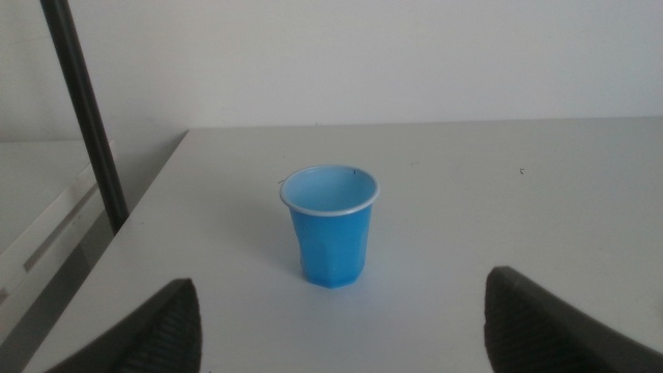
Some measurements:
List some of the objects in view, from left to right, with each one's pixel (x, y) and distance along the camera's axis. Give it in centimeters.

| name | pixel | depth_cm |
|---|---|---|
| black metal pole | [58, 16] | 36.9 |
| blue plastic cup | [330, 206] | 38.2 |

